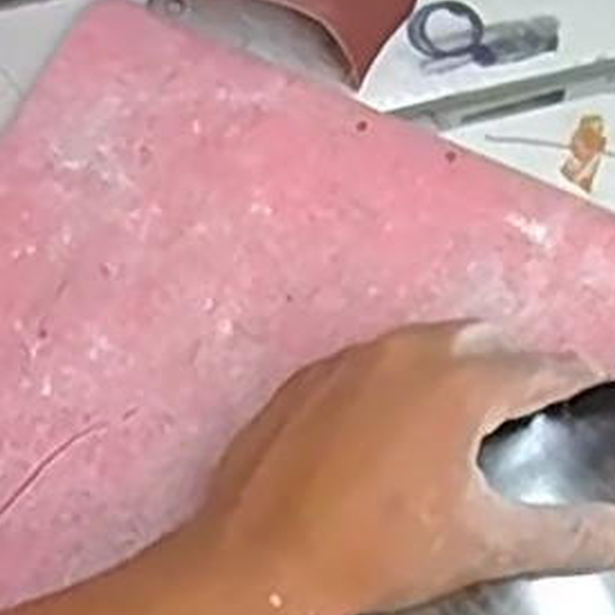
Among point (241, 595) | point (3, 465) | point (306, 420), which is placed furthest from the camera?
point (3, 465)

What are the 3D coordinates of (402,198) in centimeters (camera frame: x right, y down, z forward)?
(3.9, -4.5, 53.1)

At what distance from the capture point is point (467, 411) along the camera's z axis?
42.9 cm

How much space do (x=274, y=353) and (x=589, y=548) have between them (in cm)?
14.6

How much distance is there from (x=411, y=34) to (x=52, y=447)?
0.771ft

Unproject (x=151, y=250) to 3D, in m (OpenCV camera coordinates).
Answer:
(-0.063, -0.023, 0.522)

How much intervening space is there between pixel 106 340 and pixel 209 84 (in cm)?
11.8

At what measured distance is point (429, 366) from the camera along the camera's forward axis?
43.4 cm

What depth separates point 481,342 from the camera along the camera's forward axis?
0.461 meters

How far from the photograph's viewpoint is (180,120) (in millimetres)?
539

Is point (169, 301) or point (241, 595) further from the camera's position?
point (169, 301)

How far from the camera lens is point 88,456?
19.74 inches

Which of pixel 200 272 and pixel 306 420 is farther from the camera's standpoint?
pixel 200 272

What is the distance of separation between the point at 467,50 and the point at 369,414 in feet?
0.674

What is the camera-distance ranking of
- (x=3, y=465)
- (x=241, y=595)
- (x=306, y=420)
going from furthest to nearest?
(x=3, y=465) → (x=306, y=420) → (x=241, y=595)

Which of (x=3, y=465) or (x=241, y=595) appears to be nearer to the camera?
(x=241, y=595)

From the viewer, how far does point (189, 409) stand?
50.7 cm

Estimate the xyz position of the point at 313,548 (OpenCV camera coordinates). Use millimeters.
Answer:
(2, 75, 406)

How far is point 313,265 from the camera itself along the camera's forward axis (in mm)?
522

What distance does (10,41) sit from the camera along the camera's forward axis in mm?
557

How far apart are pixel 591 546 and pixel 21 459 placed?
21.6cm

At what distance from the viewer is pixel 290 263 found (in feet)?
1.714

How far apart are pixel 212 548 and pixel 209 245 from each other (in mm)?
155
